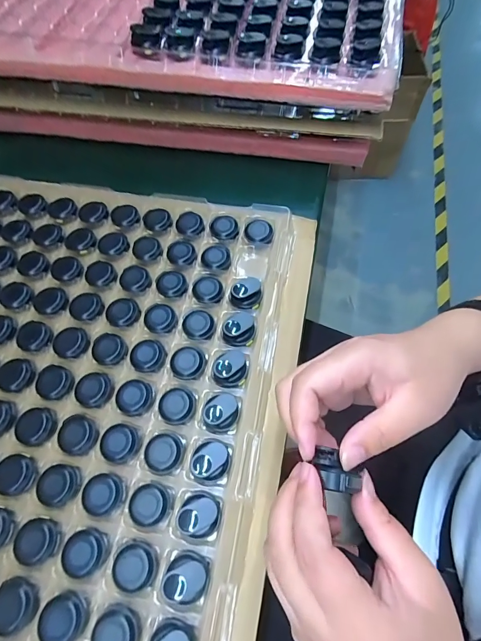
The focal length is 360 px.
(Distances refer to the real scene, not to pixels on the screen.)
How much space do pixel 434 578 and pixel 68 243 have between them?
0.397m

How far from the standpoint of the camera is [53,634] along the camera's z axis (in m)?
0.221

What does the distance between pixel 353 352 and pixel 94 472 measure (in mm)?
209

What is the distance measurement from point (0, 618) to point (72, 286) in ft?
0.837

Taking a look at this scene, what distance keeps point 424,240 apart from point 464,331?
1188mm

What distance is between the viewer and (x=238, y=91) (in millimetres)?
363

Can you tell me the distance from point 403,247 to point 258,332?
1.144 m

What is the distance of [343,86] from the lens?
34.2 cm

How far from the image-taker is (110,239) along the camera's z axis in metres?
0.368

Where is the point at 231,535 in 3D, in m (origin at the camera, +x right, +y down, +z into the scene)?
(-0.007, 0.150, 0.245)

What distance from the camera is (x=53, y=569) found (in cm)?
23.9

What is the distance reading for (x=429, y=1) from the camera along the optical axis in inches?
44.50

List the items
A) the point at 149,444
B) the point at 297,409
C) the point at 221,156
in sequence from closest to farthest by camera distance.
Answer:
the point at 297,409, the point at 149,444, the point at 221,156

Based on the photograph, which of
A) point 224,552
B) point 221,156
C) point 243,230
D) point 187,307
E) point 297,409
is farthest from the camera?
point 221,156

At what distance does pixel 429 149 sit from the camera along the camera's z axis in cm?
147.7

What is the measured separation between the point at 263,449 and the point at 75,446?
0.146 metres

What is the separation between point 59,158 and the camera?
18.55 inches

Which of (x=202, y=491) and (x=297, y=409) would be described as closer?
(x=297, y=409)

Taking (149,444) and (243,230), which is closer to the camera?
(149,444)

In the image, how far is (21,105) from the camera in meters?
0.421

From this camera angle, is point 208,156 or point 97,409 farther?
point 208,156

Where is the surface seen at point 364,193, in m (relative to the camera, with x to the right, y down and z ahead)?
(0.472, -0.485, 1.373)

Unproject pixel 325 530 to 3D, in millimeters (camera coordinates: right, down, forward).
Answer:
(41, 103, 172)
